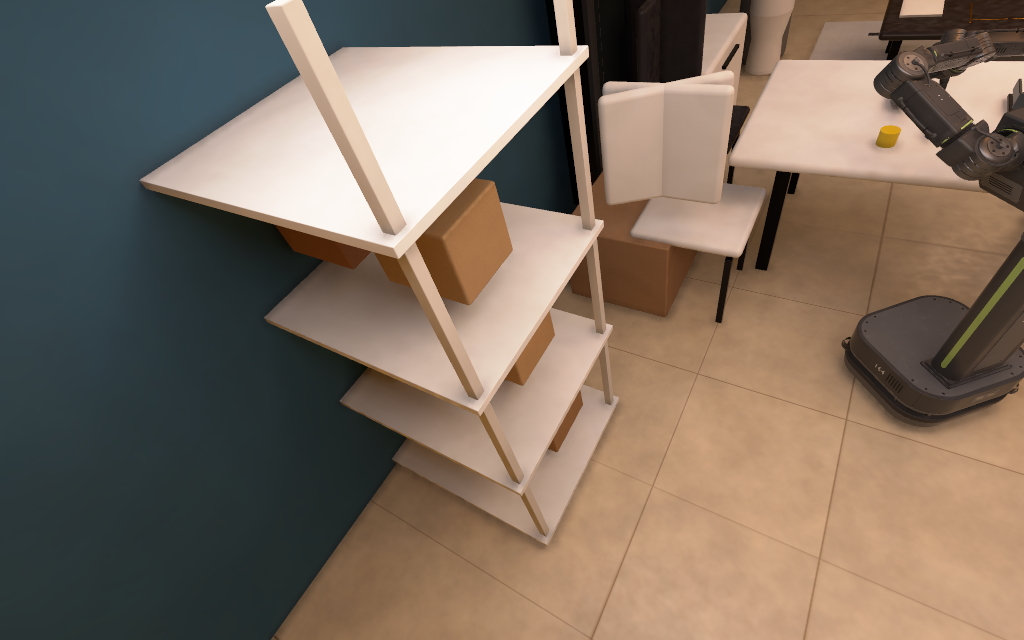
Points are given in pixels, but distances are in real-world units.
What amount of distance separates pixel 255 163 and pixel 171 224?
35.4cm

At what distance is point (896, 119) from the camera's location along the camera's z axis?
2041 mm

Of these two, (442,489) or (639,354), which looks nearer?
(442,489)

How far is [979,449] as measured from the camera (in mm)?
1805

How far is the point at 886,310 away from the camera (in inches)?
78.34

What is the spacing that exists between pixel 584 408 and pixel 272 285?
139.4 cm

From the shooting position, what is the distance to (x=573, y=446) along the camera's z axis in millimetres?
2098

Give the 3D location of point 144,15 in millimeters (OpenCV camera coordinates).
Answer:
(-815, -675, 1063)

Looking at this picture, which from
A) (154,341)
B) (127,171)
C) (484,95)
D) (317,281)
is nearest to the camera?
(484,95)

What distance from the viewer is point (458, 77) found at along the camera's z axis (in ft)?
3.712

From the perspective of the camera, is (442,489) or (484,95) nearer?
(484,95)

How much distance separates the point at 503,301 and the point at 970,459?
1886 mm

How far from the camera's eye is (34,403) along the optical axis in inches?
42.50

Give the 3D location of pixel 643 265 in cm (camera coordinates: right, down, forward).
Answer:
(63.5, -26.3, 231.4)

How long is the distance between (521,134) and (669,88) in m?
0.910

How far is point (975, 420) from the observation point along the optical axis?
1874 mm

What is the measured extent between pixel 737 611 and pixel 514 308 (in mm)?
1326

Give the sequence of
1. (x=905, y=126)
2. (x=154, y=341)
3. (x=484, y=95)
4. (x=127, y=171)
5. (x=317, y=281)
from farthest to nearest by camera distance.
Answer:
(x=905, y=126)
(x=317, y=281)
(x=154, y=341)
(x=127, y=171)
(x=484, y=95)

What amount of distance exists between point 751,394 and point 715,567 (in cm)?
76.8

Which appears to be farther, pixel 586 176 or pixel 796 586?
pixel 796 586

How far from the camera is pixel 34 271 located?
102.1cm

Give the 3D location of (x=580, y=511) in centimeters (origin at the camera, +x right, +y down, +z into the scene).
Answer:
(28.1, 78.5, 196.6)

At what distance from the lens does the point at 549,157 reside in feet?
9.032
